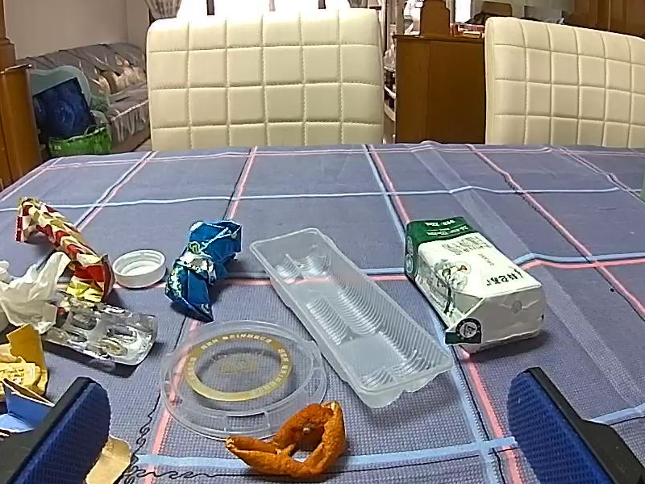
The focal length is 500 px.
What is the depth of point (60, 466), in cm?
8.0
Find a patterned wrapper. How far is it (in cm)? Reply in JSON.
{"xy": [91, 264], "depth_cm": 30.2}
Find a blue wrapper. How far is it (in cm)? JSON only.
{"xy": [212, 243], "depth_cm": 33.4}
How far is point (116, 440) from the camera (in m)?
0.208
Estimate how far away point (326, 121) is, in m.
0.803
